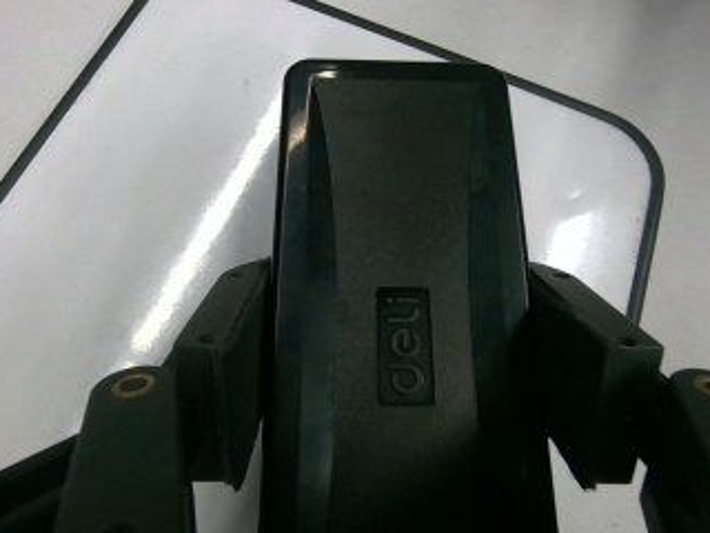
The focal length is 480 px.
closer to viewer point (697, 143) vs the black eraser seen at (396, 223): The black eraser seen at (396, 223).
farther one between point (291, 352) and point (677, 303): Point (677, 303).
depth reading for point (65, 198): 12.2 cm.
